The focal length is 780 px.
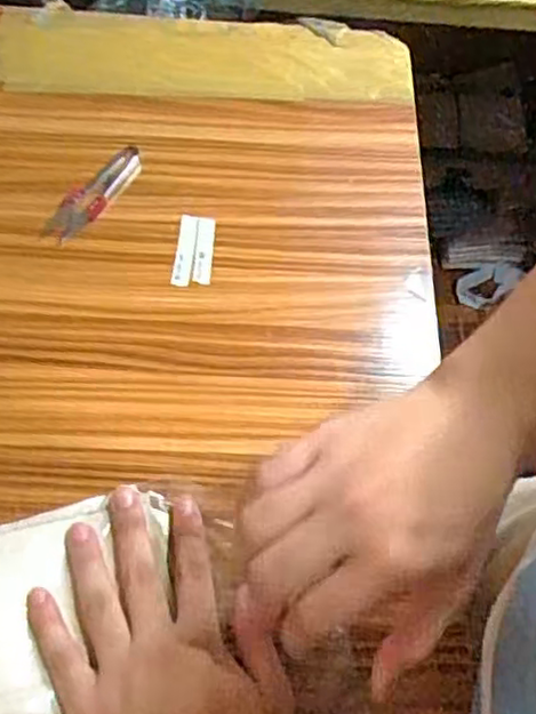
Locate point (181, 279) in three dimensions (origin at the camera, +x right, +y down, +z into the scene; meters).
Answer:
(-0.063, -0.056, 0.558)

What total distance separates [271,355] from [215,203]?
0.14 meters

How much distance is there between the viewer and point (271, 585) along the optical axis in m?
0.34

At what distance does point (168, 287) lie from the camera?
555mm

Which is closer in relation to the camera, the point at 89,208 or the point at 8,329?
the point at 8,329

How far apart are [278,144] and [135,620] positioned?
38.9 centimetres

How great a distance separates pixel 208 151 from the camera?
0.62 metres

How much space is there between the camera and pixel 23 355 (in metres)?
0.52

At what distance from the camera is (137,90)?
2.118 feet

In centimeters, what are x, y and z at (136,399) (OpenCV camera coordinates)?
(-8.7, 2.8, 51.1)

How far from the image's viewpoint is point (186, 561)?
1.481ft

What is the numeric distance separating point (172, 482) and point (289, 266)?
18.8 centimetres

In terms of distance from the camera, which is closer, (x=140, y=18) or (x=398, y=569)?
(x=398, y=569)

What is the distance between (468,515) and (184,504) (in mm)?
194

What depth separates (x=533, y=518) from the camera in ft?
1.66

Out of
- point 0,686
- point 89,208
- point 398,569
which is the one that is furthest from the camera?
point 89,208

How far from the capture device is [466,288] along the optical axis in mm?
1577

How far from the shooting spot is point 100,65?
2.133 feet

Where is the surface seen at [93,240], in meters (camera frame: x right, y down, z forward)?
(-0.129, -0.086, 0.569)

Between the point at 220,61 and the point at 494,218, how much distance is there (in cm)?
106.4

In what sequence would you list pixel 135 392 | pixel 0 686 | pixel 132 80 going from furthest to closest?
pixel 132 80
pixel 135 392
pixel 0 686

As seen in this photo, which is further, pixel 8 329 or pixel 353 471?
pixel 8 329

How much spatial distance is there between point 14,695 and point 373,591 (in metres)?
0.20
